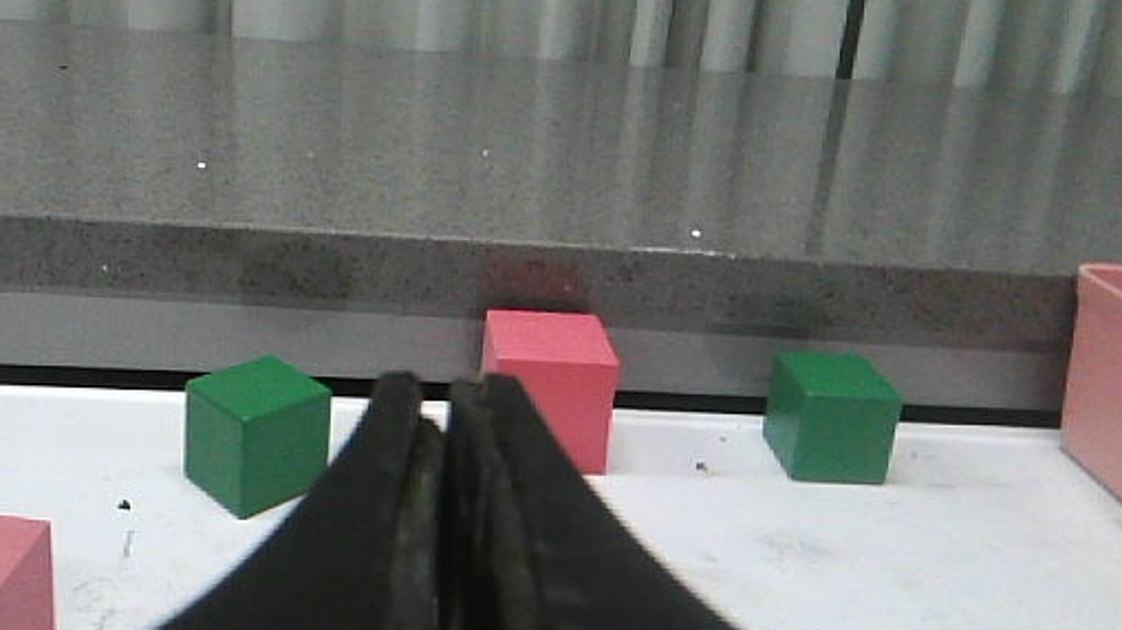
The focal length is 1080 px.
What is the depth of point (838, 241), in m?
0.619
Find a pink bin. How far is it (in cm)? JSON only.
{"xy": [1112, 421], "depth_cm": 54.8}
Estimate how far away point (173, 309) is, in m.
0.576
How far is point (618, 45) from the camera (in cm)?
120.8
